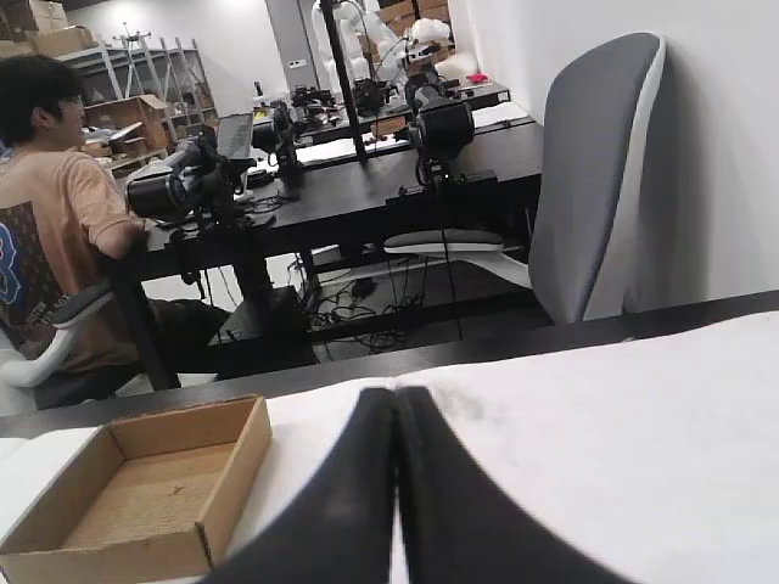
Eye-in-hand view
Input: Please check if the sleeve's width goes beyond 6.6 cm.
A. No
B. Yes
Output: B. Yes
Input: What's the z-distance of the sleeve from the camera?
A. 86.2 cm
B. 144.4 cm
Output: B. 144.4 cm
